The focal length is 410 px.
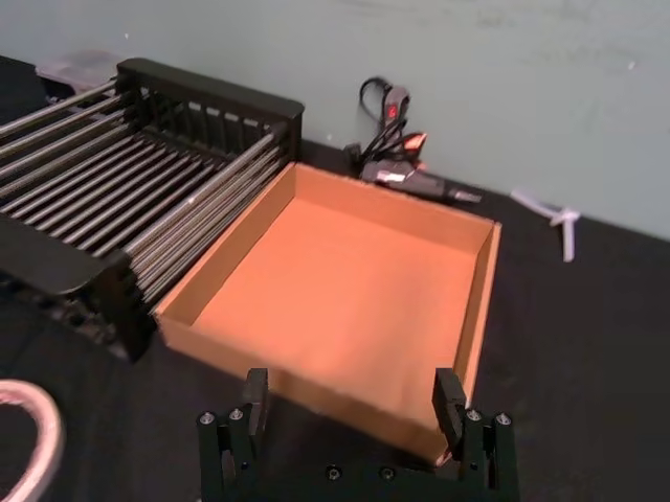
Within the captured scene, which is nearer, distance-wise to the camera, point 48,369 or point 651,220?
point 48,369

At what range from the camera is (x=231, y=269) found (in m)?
0.342

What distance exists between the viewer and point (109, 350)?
0.935ft

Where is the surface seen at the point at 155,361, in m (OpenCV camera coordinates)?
(-0.126, 0.072, 0.283)

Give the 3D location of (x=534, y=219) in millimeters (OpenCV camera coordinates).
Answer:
(206, -40, 430)

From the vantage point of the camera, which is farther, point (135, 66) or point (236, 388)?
point (135, 66)

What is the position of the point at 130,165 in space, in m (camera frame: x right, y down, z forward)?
(-0.219, -0.097, 0.432)

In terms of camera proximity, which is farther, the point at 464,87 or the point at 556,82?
the point at 464,87

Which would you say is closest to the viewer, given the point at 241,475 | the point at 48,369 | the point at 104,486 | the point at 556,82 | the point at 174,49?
the point at 241,475

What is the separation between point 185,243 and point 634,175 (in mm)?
413

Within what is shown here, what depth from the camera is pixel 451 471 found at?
0.245 metres

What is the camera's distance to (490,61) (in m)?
0.377

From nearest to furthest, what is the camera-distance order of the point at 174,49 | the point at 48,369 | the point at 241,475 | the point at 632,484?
1. the point at 241,475
2. the point at 632,484
3. the point at 48,369
4. the point at 174,49

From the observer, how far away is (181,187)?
1.320ft

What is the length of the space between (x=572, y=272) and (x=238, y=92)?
35.5cm

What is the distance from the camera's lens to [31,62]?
64.1 centimetres

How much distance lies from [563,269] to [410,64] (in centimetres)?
24.6

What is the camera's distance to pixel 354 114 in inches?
18.38

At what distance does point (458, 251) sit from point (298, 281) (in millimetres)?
153

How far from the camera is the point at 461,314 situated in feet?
1.090

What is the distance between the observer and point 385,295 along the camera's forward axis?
13.36 inches

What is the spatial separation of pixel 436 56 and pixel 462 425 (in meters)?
0.353

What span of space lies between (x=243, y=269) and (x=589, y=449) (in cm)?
28.0
